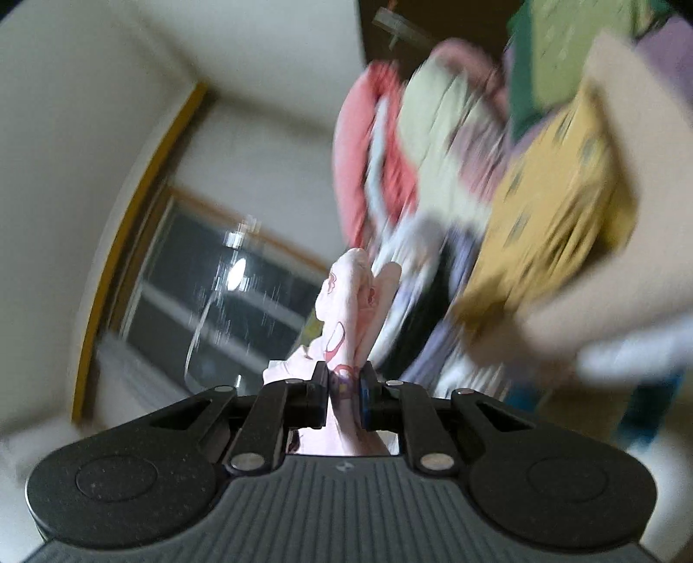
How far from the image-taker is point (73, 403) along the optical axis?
1.89 metres

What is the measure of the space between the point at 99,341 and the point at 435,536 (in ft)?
9.10

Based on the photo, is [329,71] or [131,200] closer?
[329,71]

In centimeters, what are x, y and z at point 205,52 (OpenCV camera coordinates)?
(-73.8, -130.4, 128.0)

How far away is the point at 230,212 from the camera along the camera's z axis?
1.92 m

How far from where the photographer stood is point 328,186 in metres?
1.83

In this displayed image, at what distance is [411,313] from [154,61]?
219.1cm

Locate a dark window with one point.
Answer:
[225, 295]

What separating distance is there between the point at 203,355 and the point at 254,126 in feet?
5.09

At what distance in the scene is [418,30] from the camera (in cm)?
55.1

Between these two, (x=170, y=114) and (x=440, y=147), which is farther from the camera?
(x=170, y=114)

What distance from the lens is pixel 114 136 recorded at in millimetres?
1485

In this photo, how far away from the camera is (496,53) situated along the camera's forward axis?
0.45 m

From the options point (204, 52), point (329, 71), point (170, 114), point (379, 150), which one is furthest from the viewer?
point (170, 114)

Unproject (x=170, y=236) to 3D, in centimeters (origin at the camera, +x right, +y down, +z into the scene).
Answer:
(-120.8, -39.8, 203.0)

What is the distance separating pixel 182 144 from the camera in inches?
76.27

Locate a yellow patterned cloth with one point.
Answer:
(558, 204)

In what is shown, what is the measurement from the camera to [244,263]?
6.366 feet

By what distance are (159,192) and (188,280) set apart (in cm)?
69.1
